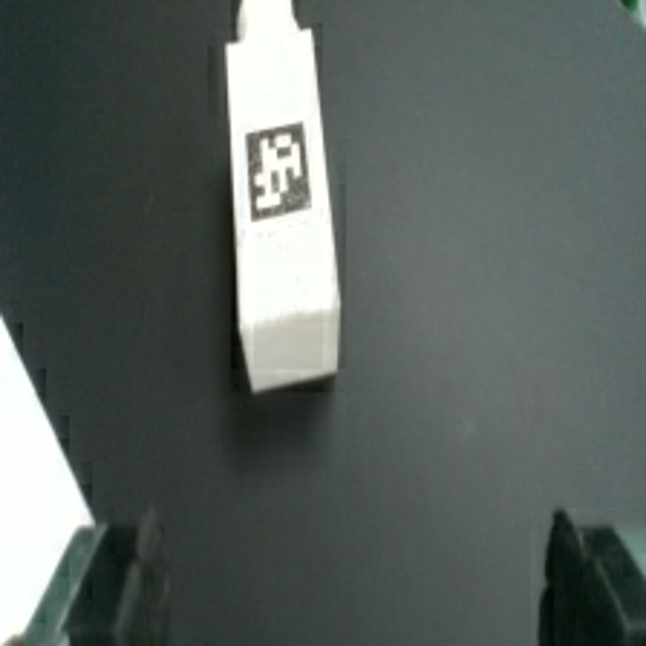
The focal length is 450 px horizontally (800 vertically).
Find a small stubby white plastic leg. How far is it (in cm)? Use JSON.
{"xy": [286, 258], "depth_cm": 13.8}
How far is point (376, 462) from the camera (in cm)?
15.4
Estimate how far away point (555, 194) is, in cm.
18.2
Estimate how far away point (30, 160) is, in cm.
18.4
